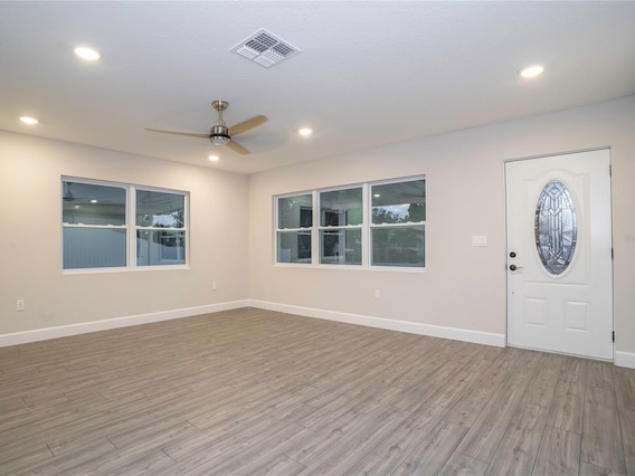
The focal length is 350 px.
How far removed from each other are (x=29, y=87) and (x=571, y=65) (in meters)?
4.86

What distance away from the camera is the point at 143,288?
566 centimetres

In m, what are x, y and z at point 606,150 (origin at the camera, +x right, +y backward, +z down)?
(3.06, -3.83, -0.93)

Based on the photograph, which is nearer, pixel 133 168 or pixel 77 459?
pixel 77 459

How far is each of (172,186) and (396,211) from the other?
3.81m

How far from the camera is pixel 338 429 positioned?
2.41 metres

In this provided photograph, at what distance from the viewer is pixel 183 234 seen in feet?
20.8

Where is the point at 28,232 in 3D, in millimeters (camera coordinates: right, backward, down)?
(-3846, -4575, -67)

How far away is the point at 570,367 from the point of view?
366cm

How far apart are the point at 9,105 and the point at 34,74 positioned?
1006mm

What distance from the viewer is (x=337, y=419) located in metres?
2.55

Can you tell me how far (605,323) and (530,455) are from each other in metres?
2.44

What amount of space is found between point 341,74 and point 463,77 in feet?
3.64

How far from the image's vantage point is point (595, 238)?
152 inches

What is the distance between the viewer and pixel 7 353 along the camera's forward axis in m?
4.05

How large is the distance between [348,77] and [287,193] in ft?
12.0

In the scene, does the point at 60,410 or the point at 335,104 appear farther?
the point at 335,104

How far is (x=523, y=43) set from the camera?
269cm

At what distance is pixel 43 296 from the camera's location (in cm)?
466

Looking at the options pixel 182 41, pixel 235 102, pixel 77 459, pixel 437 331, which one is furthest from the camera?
pixel 437 331

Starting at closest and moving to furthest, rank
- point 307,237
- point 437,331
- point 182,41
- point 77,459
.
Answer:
1. point 77,459
2. point 182,41
3. point 437,331
4. point 307,237

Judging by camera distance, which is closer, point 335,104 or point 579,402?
point 579,402

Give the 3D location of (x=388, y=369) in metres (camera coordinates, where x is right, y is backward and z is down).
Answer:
(0.71, -3.59, 1.33)
